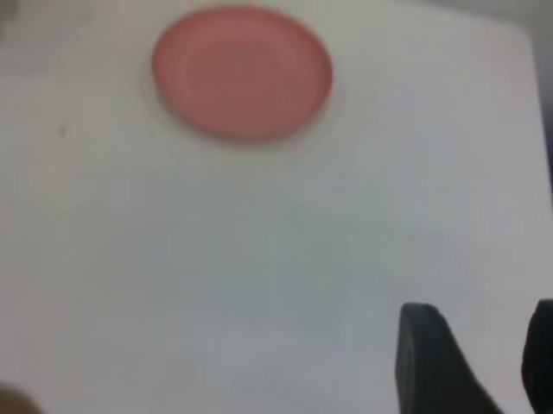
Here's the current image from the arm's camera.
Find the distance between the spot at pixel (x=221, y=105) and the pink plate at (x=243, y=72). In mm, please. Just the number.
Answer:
58
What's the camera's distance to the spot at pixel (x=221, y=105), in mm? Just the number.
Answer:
583
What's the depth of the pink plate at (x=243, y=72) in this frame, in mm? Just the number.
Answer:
613
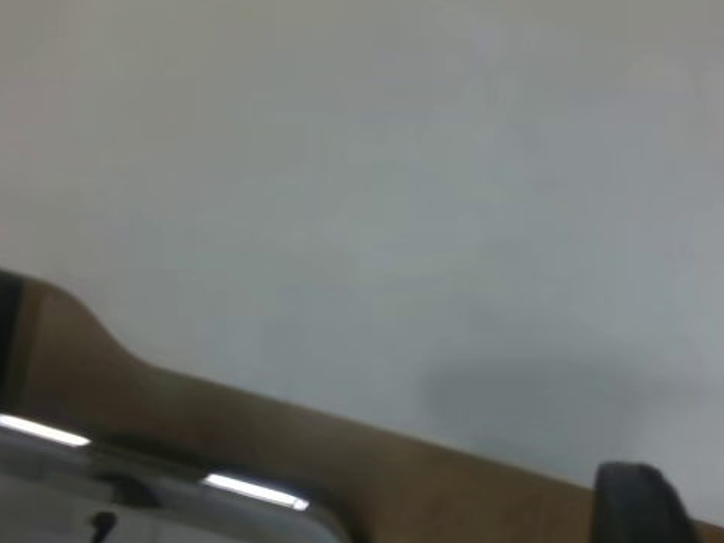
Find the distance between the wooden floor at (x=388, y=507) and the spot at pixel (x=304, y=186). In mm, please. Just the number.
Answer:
159
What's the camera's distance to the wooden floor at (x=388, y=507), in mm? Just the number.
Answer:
439
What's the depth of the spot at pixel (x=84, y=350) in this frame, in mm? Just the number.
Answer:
440
